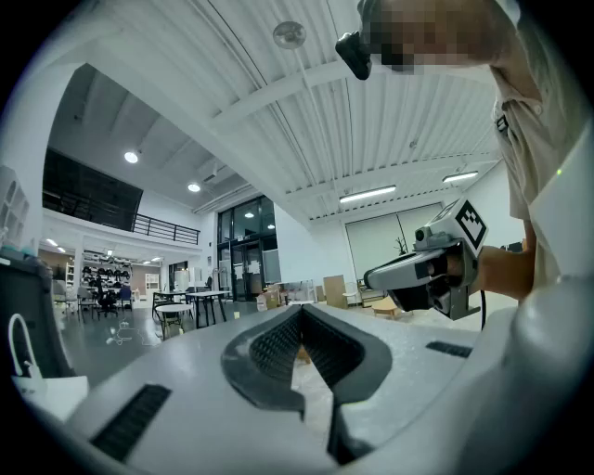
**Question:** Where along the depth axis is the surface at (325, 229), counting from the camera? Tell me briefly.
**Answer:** Estimated at 467 cm.

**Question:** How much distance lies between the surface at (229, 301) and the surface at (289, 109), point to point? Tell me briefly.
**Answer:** Looks like 673 cm.

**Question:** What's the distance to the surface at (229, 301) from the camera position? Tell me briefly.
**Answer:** Looks like 551 cm.

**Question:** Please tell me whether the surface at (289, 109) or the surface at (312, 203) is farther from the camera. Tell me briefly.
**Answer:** the surface at (312, 203)

